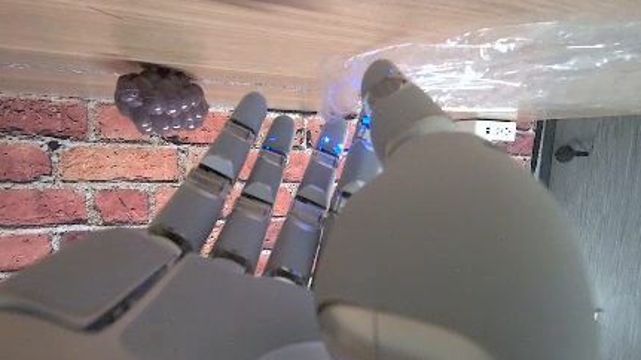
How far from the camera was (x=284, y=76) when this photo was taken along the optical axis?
0.354 m

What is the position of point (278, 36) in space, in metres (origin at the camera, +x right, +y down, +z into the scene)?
(-0.028, -0.088, 0.226)

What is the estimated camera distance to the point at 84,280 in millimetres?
59

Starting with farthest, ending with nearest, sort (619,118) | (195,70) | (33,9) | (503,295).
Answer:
(619,118)
(195,70)
(33,9)
(503,295)

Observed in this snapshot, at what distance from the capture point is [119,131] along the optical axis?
0.574 metres

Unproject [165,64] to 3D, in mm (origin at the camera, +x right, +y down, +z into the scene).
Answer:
(-143, -97, 306)

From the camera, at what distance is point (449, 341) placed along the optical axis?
4.5cm

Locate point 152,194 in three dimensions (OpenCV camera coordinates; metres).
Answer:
(-0.312, 0.026, 0.602)

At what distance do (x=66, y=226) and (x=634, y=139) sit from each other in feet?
7.400

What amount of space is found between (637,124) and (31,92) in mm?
2268

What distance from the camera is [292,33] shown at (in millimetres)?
219

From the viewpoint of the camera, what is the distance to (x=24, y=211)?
0.525 meters

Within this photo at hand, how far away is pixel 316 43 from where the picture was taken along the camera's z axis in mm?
242

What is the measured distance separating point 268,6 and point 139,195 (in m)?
0.527

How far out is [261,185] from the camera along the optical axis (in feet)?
0.431

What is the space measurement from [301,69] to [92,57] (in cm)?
18.0

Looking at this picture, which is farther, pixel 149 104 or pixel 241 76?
pixel 241 76

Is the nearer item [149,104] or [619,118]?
[149,104]

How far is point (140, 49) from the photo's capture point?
10.33 inches

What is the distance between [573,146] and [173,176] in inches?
83.47

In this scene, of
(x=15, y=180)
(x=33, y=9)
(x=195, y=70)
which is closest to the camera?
(x=33, y=9)

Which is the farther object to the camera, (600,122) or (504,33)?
(600,122)

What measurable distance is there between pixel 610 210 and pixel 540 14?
2068mm
